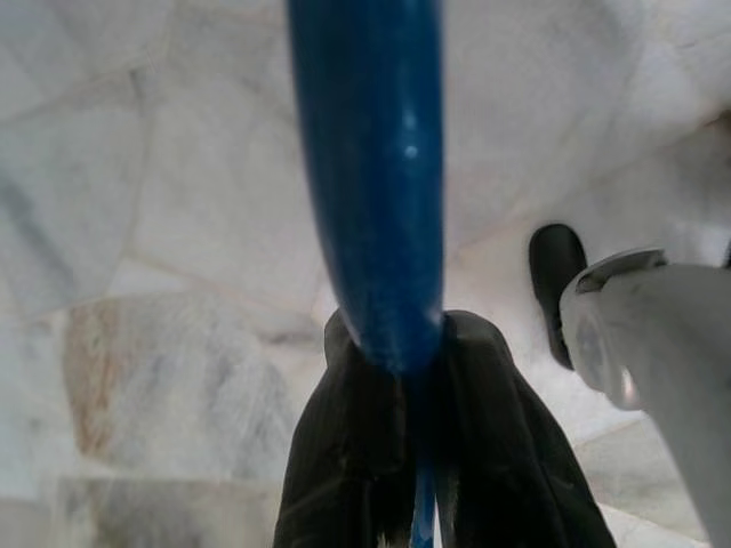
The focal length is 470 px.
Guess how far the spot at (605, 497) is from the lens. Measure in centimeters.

66.1 centimeters.

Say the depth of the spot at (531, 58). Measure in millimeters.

589 millimeters.

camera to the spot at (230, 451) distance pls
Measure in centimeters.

77.8 centimeters.

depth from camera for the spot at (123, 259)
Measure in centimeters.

76.8 centimeters.

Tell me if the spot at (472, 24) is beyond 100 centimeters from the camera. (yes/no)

No.

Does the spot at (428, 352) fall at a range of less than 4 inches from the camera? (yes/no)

Yes.

